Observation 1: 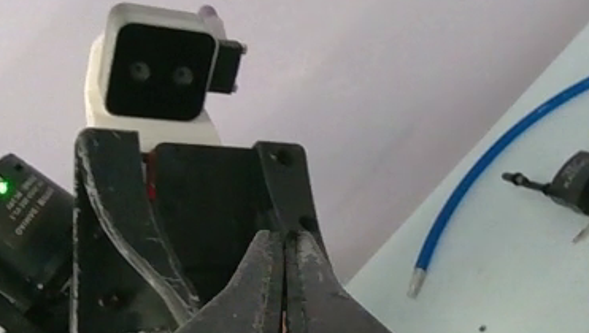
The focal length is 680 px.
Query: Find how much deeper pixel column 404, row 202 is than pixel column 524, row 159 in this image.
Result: 6.0 inches.
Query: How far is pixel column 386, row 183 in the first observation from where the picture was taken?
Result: 34.0 inches.
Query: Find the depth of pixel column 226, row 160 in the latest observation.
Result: 10.7 inches.
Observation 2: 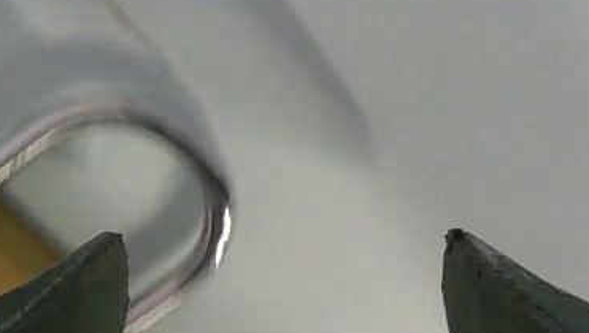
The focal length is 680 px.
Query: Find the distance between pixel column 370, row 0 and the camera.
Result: 5.7 inches.
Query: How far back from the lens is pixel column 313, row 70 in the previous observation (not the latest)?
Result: 31.9 inches.
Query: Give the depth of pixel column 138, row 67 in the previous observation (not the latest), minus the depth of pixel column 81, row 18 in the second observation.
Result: 5.2 inches.
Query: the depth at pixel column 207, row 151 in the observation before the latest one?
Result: 10.6 inches.
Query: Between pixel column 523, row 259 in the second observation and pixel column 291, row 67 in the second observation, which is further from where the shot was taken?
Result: Pixel column 523, row 259 in the second observation.
